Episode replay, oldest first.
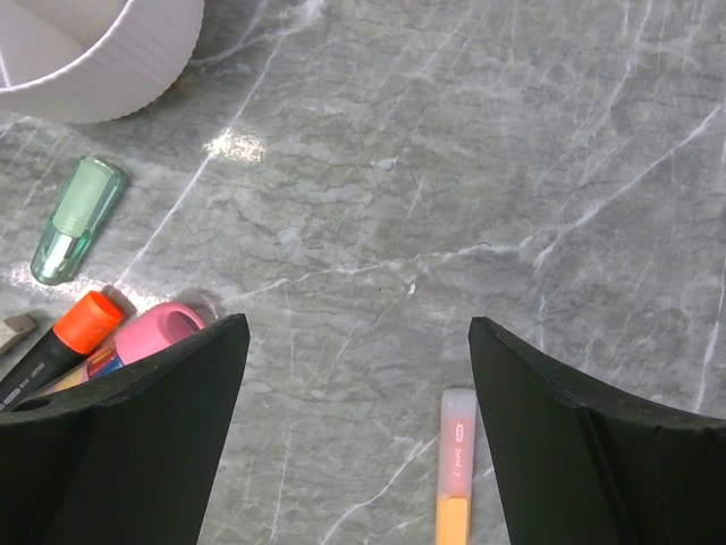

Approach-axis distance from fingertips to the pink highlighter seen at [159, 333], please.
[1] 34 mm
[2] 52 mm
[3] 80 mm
2

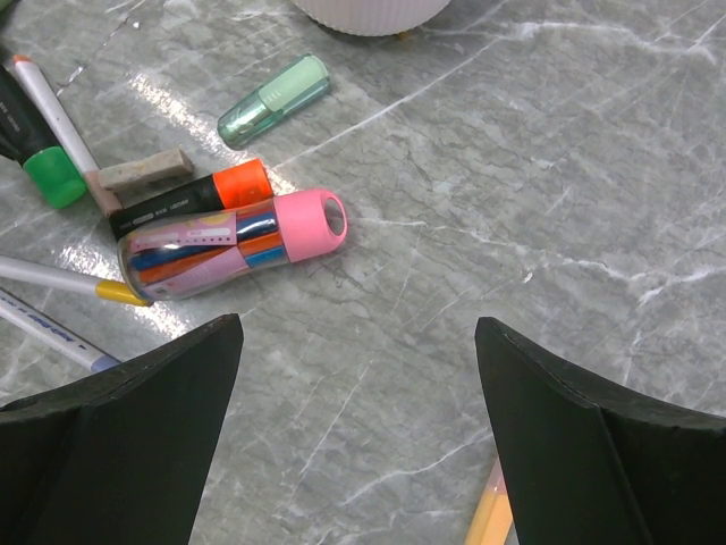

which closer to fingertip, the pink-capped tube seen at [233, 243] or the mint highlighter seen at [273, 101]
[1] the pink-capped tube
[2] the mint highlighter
1

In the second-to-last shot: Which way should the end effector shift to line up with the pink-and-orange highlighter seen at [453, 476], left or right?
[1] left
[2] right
2

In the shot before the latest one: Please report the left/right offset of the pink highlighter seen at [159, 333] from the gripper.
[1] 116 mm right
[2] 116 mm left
2

